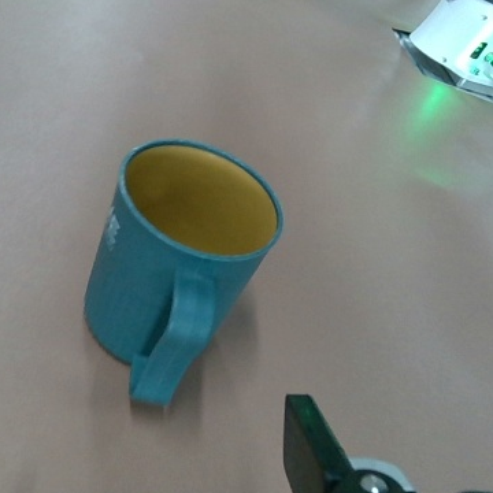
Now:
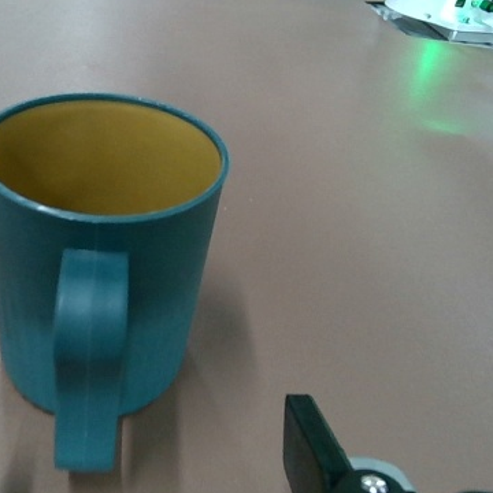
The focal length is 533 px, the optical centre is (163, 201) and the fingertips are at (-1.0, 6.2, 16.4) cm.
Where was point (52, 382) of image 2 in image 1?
[139, 343]
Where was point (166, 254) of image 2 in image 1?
[233, 280]
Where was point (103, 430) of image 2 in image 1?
[172, 381]
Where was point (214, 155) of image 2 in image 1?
[273, 214]
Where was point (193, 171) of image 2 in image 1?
[258, 222]
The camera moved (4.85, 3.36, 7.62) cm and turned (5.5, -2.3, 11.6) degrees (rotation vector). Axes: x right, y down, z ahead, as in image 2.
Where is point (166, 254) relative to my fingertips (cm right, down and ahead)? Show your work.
Same point in image 1: (233, 280)
Lens distortion: small
With the camera's turn undone = (233, 280) rotated by (-5.5, 2.3, -11.6) degrees = (276, 315)
Parallax in x = 276 − 166 = 110 px
Pixels from centre = 276 − 163 = 113 px
Depth = (focal length × move right − pixels from centre × move ahead) ÷ parallax = (533 × 4.85 − 113 × 7.62) ÷ 110 = (2585.05 − 861.06) ÷ 110 = 1723.99 ÷ 110 = 15.7 cm
Right of the camera = (x − centre x) × depth ÷ focal length = (166 − 163) × 15.7 ÷ 533 = 0.1 cm
Down from the camera = (y − centre y) × depth ÷ focal length = (254 − 201) × 15.7 ÷ 533 = 1.6 cm
From the fingertips = (right, down, depth) − fingertips = (0.1, 1.6, 15.7) − (-1.0, 6.2, 16.4) = (1.1, -4.6, -0.7) cm
Is that point where the fingertips would close? no
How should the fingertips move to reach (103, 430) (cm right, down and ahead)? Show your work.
Same point in image 1: (172, 381)
Lens distortion: small
With the camera's turn undone = (172, 381) rotated by (-5.5, 2.3, -11.6) degrees = (237, 432)
Parallax in x = 237 − 103 = 134 px
Pixels from centre = 237 − 163 = 74 px
Depth = (focal length × move right − pixels from centre × move ahead) ÷ parallax = (533 × 4.85 − 74 × 7.62) ÷ 134 = (2585.05 − 563.88) ÷ 134 = 2021.17 ÷ 134 = 15.1 cm
Right of the camera = (x − centre x) × depth ÷ focal length = (103 − 163) × 15.1 ÷ 533 = -1.7 cm
Down from the camera = (y − centre y) × depth ÷ focal length = (430 − 201) × 15.1 ÷ 533 = 6.5 cm
From the fingertips = (right, down, depth) − fingertips = (-1.7, 6.5, 15.1) − (-1.0, 6.2, 16.4) = (-0.7, 0.3, -1.3) cm
Is that point where the fingertips would close? yes
